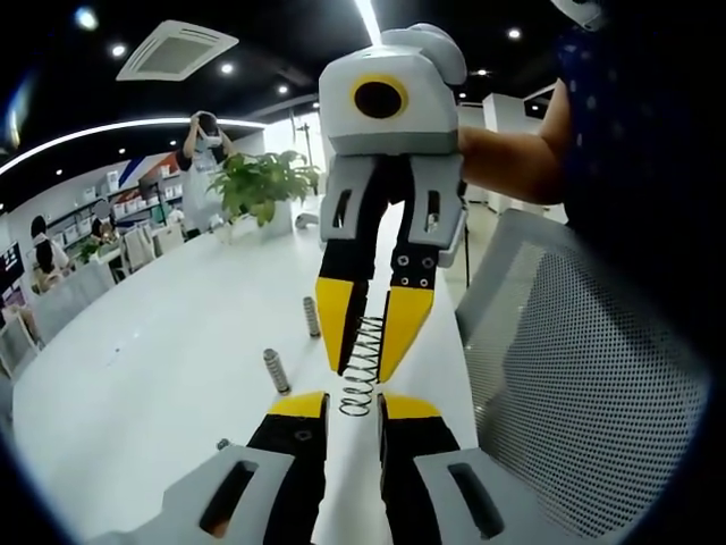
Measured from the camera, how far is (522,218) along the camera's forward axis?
0.747 ft

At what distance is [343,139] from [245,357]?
27.5cm

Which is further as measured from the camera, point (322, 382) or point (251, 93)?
point (251, 93)

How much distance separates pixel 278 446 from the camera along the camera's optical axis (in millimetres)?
60

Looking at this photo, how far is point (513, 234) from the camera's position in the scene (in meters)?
0.243

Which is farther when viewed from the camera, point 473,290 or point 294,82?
point 294,82

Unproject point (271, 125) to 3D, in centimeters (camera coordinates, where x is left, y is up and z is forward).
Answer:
(208.6, 375.3, 461.1)

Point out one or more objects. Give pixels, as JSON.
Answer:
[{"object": "spring", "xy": [361, 363]}]

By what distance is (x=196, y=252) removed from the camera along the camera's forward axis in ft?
2.617

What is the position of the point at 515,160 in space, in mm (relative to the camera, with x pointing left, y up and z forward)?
(-176, 136, 202)

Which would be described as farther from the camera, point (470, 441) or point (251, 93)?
point (251, 93)

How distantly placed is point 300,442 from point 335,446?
0.138 meters

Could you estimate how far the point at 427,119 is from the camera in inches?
3.96

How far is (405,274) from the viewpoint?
0.368 feet

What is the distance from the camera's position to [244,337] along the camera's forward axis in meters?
0.314

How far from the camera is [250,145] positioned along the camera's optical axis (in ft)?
16.131

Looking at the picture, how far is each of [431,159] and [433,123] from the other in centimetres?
2.8

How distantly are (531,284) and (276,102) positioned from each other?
5639mm
